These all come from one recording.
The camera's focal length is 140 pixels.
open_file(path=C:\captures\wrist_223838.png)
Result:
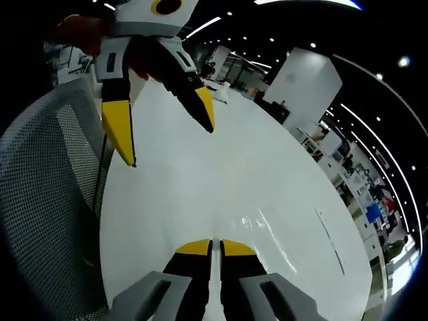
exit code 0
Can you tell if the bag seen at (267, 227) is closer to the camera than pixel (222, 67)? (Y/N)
Y.
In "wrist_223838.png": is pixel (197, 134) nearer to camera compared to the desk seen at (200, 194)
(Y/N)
N.
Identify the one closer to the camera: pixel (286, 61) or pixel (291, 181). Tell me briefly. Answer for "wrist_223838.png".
The nearer one is pixel (291, 181).
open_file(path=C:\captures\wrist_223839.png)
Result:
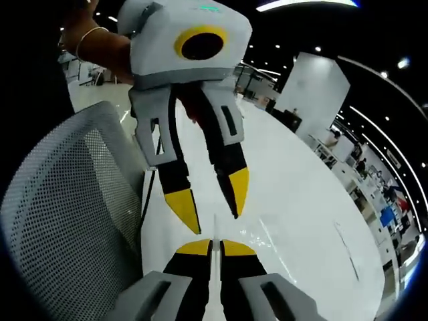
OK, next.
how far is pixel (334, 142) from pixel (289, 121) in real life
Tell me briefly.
About 0.888 m apart.
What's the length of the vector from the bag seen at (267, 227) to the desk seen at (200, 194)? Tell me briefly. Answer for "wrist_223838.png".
Somewhere around 0.156 m.
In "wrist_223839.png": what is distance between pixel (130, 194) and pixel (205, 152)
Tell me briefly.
Approximately 0.243 m.
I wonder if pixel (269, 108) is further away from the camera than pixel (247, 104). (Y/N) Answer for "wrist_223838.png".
Y.
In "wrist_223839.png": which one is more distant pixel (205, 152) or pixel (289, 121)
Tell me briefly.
My answer is pixel (289, 121).
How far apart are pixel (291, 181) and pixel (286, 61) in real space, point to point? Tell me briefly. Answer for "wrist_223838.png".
The distance is about 2.909 m.
